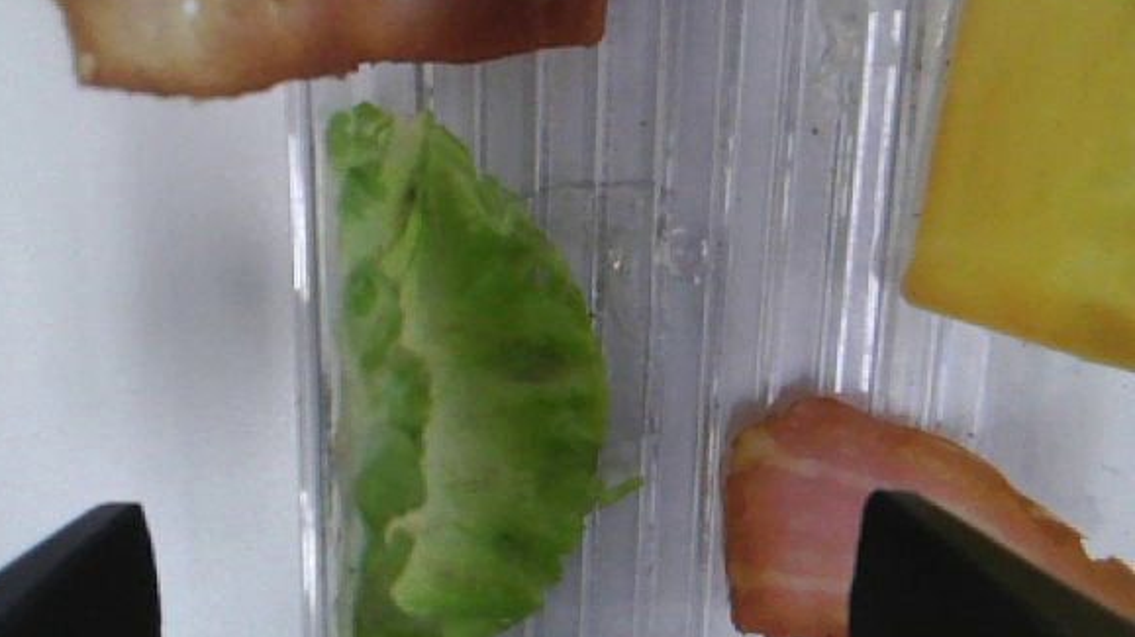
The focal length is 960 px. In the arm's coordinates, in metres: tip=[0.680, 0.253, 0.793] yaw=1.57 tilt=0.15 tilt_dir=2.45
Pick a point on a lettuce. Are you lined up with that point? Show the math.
Lettuce: pixel (475, 373)
Spot straight below the gripper: (469, 411)
Offset right in the image ≈ 0.001 m
Offset up in the image ≈ 0.007 m
Image right, in the arm's axes = (cos(yaw), sin(yaw)) = (cos(1.57), sin(1.57)) = (0.001, 1.000)
Image up, in the arm's axes = (-sin(yaw), cos(yaw)) = (-1.000, 0.001)
Move = offset right × image right + offset up × image up = 0.001 × (0.001, 1.000) + 0.007 × (-1.000, 0.001) = (-0.007, 0.001) m
Target = tip + move = (0.680, 0.253) + (-0.007, 0.001) = (0.673, 0.254) m
Length of the move = √((-0.007)² + 0.001²) = 0.007 m
Lined up (within 0.02 m)? 0.007 < 0.02, so yes
